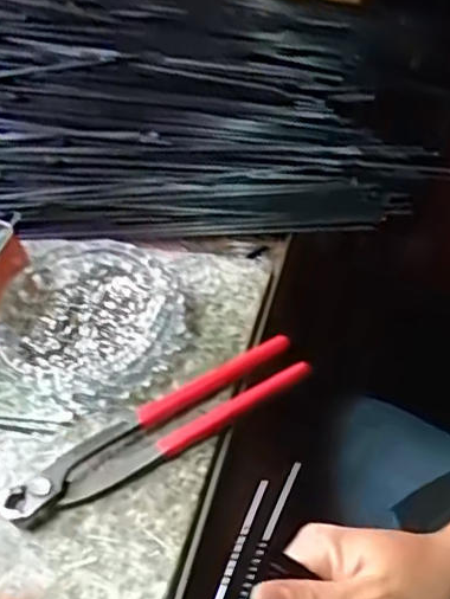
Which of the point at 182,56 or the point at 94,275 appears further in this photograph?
the point at 182,56

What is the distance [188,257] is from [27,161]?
0.17 metres

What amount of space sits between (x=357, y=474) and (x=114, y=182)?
302 mm

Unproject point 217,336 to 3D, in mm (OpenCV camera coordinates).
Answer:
(-5, 28, 462)

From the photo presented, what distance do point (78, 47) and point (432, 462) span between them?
46.6 centimetres

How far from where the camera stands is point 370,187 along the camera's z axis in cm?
51.6

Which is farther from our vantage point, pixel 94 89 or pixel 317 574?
pixel 94 89

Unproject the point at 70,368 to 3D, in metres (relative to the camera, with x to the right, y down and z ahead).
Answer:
(-0.099, 0.047, 0.439)

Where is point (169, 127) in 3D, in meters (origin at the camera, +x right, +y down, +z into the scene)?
(-0.043, -0.131, 0.588)

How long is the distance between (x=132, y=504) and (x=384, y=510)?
22.6 cm

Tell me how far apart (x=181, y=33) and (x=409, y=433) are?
0.39 meters

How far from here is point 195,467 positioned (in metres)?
0.40

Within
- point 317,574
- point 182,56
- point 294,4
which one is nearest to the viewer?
point 317,574

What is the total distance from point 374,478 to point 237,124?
304mm

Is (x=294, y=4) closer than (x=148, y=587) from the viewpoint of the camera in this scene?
No

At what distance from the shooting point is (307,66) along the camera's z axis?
0.60 metres

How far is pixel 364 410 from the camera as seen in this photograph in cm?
56.4

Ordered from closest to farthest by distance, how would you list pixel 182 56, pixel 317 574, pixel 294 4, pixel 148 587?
pixel 317 574 → pixel 148 587 → pixel 182 56 → pixel 294 4

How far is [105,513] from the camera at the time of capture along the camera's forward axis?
1.258 ft

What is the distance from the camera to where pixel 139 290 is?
18.65 inches

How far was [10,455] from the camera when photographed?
423 mm

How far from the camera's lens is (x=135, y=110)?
1.991 feet

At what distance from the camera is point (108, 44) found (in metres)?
0.64
